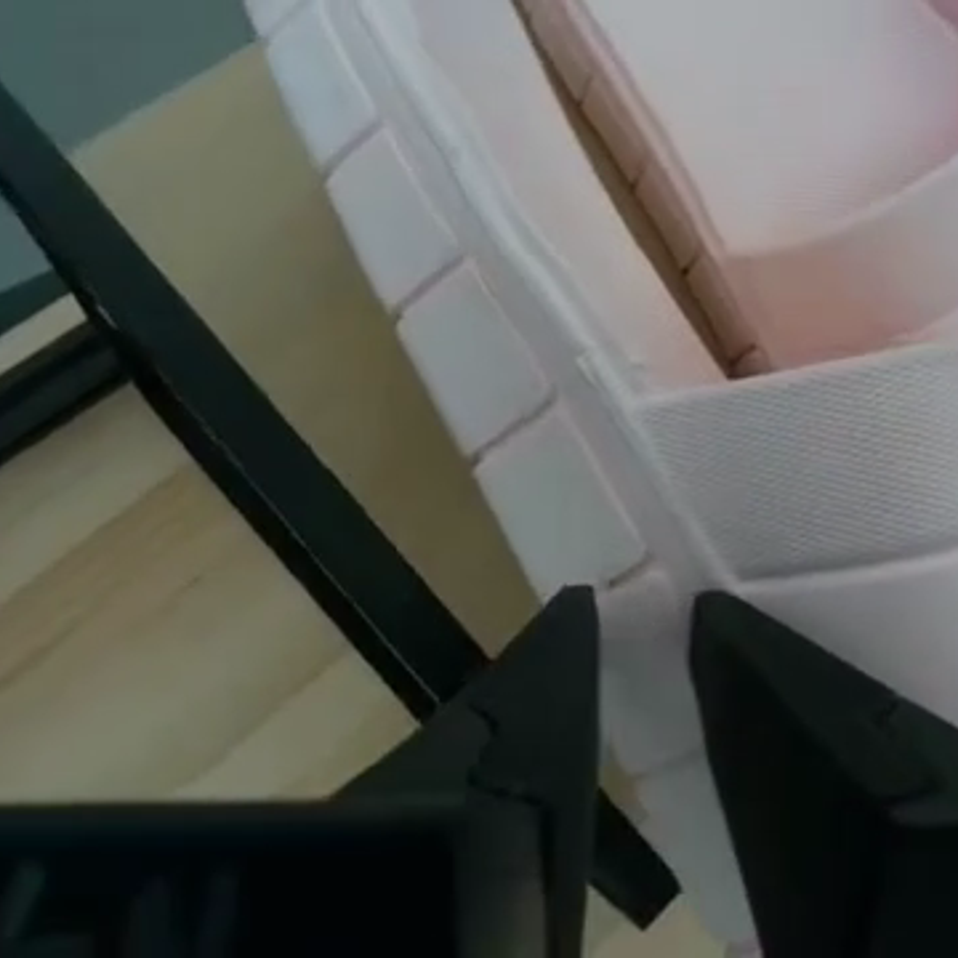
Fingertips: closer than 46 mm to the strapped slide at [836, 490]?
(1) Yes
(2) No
1
